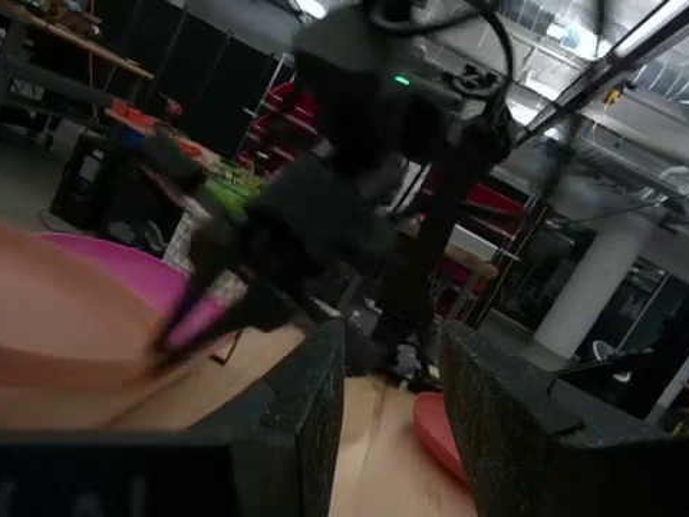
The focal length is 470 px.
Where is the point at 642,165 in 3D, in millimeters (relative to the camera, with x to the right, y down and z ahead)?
(2592, -805, 3957)

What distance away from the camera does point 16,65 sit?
2593 millimetres

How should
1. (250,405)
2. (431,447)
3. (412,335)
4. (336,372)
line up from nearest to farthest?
(250,405) → (336,372) → (431,447) → (412,335)

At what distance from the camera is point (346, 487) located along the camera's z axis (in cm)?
41.0

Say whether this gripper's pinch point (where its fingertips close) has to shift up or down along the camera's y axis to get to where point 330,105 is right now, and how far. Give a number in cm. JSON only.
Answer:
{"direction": "up", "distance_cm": 10.3}

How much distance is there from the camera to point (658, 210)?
13.686 feet

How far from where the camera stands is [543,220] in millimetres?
4322

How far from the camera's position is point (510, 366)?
3.07 inches

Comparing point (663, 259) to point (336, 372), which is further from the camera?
point (663, 259)

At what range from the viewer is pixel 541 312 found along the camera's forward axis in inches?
172.64

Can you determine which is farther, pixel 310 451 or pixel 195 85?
pixel 195 85

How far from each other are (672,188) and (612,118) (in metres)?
0.94

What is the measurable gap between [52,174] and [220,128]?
3.726 ft

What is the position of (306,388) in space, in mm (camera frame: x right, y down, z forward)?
(-6, 20, 71)

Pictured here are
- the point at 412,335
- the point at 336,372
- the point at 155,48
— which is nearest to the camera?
the point at 336,372

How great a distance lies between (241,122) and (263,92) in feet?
0.88

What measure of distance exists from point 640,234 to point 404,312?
4.39 m

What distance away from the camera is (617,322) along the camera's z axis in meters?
4.26

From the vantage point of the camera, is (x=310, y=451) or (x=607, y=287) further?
(x=607, y=287)

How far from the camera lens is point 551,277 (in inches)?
170.83

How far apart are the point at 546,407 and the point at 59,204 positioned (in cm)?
281.9

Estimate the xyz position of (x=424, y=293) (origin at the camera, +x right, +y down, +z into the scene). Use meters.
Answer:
(0.121, 0.053, 0.704)

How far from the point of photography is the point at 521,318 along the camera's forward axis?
4394mm

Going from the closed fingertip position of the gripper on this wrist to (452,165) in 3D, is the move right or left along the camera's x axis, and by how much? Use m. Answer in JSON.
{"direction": "right", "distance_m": 0.126}

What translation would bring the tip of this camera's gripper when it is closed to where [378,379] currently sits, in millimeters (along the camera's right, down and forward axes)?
(38, 161, 584)

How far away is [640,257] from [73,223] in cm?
452.5

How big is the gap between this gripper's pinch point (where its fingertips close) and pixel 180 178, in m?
0.20
